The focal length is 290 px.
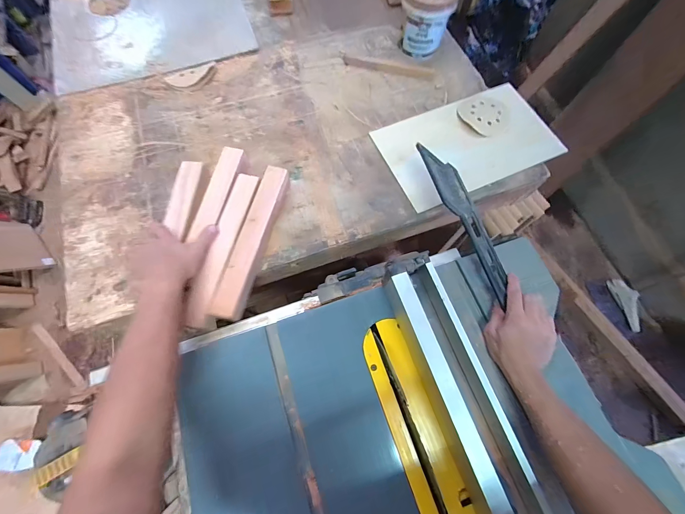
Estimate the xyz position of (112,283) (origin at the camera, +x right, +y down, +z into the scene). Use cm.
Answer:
(-42.0, 4.8, 53.2)

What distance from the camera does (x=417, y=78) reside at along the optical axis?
72.6 centimetres

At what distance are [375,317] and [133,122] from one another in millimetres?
695

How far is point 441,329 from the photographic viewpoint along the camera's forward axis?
1.617ft

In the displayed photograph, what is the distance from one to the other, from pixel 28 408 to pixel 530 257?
1.881 metres

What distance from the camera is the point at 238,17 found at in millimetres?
790

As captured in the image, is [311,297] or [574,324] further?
[574,324]

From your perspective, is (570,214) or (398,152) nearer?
(398,152)

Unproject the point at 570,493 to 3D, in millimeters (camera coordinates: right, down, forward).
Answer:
(261, 271, 332)

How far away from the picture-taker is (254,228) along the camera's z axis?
0.529 m

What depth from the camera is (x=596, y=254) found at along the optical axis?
5.207 ft

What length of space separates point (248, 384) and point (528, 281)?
52.9 cm

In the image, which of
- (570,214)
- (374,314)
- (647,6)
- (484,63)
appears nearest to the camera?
(374,314)

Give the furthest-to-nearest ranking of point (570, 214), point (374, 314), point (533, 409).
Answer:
point (570, 214)
point (374, 314)
point (533, 409)

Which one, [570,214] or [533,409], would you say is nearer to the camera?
[533,409]

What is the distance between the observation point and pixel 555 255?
5.145 ft

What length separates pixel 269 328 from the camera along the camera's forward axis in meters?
0.490

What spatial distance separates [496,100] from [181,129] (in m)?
0.741

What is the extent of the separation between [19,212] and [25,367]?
0.853 metres

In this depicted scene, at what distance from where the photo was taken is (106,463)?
10.14 inches

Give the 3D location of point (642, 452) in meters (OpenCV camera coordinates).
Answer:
(0.445, 0.290, 0.430)

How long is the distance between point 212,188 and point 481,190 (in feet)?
1.801

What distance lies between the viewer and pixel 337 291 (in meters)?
0.520
